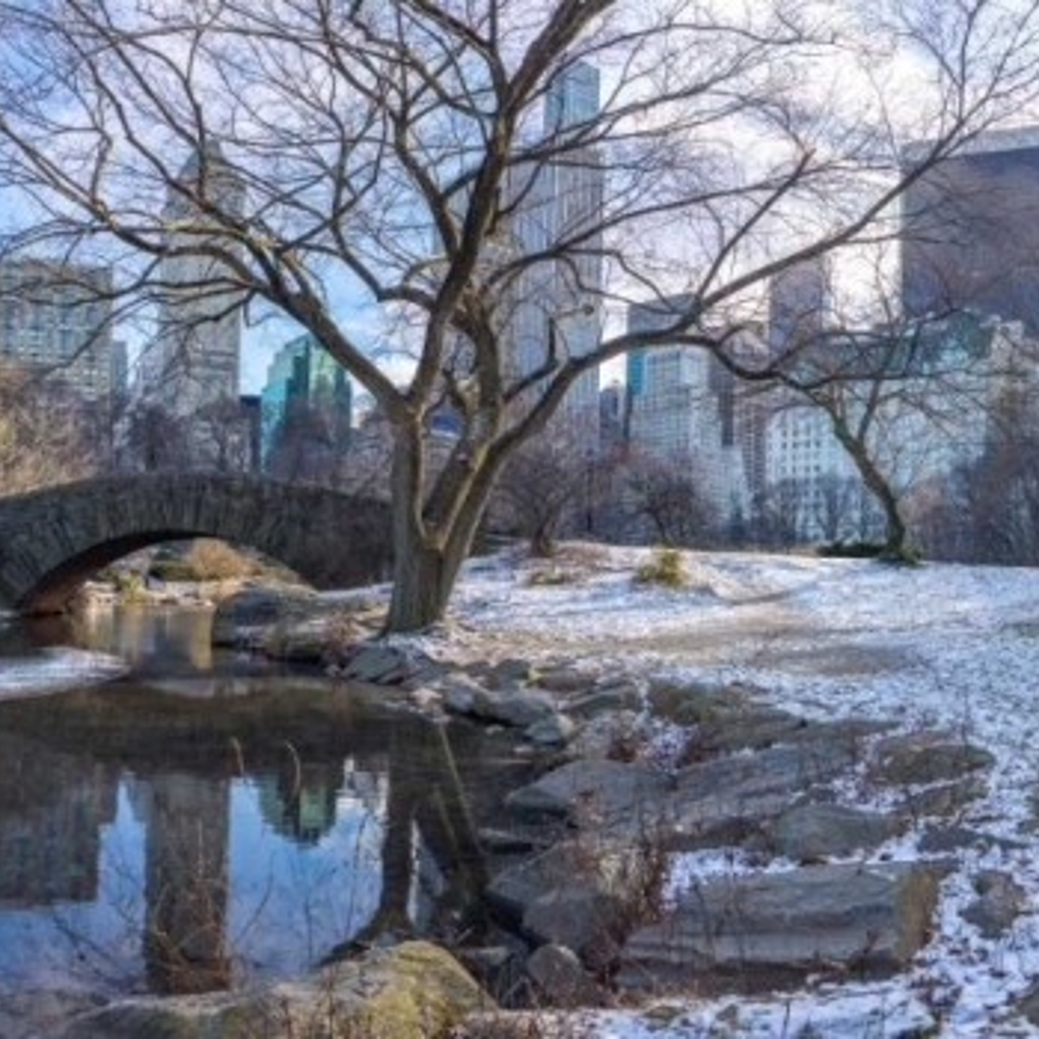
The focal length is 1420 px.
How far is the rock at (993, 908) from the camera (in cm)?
519.1
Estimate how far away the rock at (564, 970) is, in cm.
528.1
